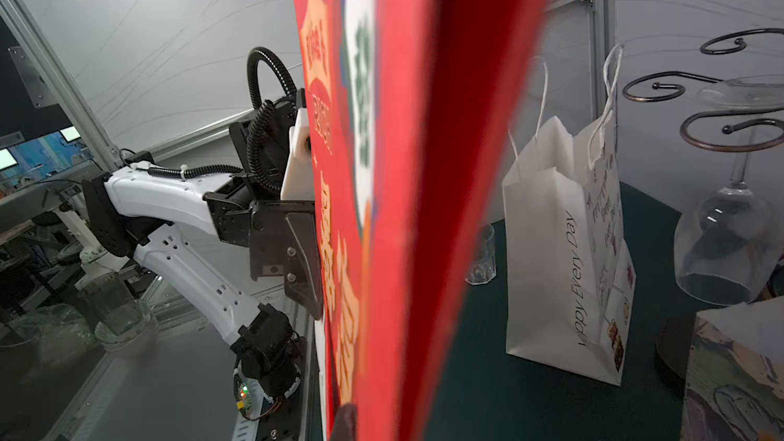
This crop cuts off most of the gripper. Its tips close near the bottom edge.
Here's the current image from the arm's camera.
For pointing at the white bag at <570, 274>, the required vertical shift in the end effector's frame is down.
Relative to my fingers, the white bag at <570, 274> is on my right.
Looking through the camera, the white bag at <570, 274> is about 430 mm away.
